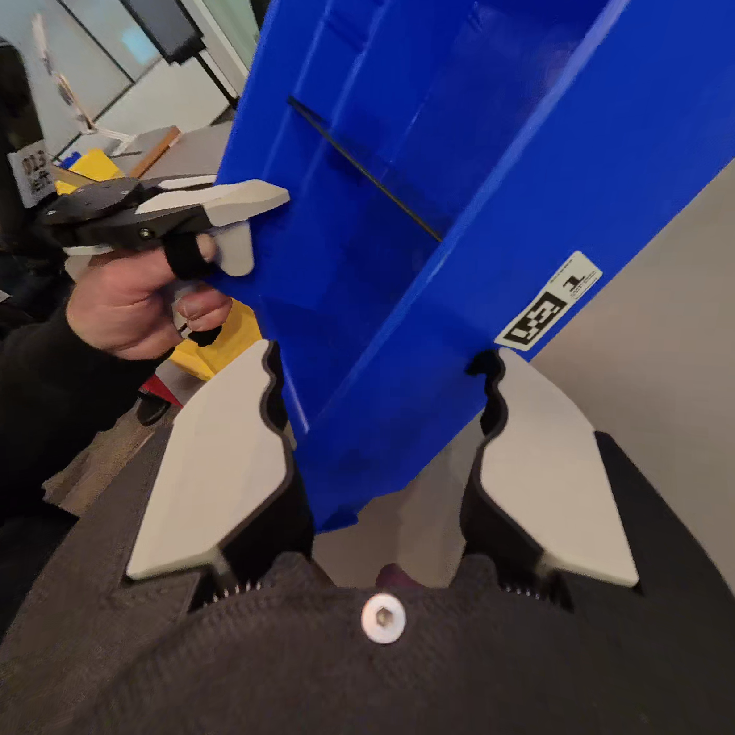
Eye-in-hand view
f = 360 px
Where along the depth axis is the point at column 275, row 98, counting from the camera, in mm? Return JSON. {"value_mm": 219}
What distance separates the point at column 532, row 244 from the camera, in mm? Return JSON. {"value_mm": 102}
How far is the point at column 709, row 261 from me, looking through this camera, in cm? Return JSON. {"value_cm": 24.9}
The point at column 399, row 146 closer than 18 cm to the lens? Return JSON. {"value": false}
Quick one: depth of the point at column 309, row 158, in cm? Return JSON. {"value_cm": 24.5}
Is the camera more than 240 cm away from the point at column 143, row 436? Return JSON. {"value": false}
